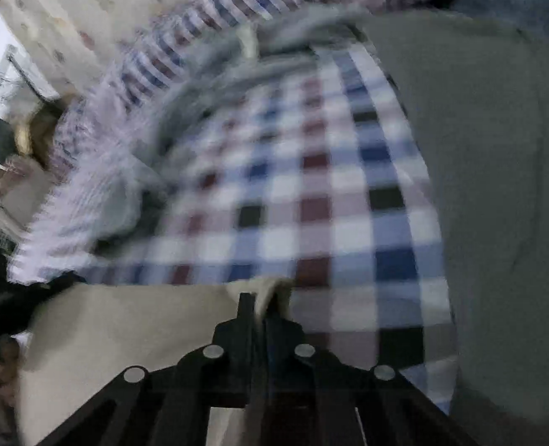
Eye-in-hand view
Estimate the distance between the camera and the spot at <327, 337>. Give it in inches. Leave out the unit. 5
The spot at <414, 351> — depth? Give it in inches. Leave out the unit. 4
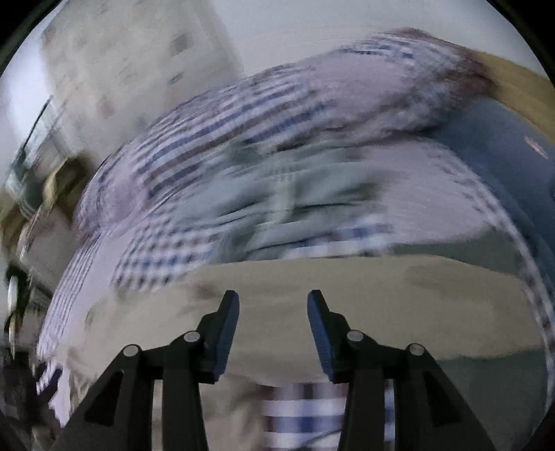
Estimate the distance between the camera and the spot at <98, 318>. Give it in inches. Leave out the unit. 15
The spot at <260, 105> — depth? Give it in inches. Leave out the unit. 19
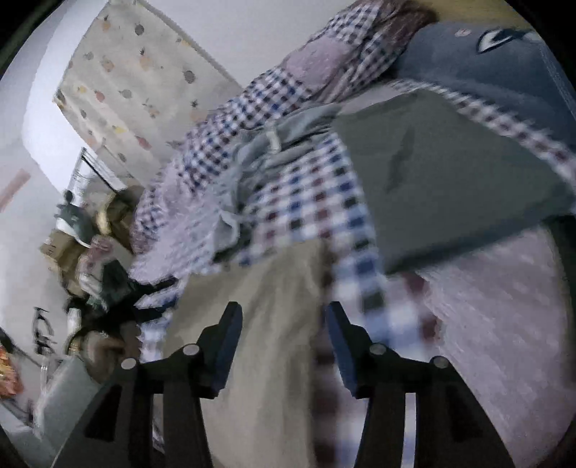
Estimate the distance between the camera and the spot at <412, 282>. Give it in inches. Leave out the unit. 7
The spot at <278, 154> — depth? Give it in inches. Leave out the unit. 22
